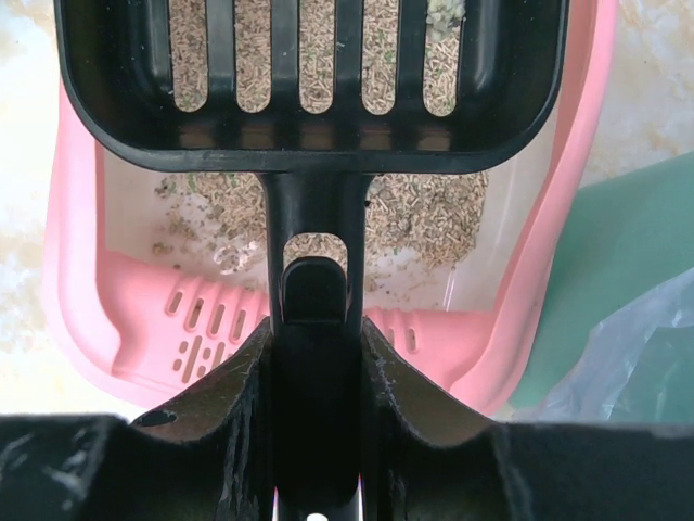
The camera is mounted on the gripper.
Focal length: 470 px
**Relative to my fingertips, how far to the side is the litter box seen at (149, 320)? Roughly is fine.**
left by 4 in

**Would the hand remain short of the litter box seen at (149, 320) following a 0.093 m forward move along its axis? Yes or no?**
no

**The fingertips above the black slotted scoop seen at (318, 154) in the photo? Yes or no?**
no

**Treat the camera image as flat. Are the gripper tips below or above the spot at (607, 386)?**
above

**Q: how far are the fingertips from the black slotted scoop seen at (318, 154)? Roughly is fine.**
3 in

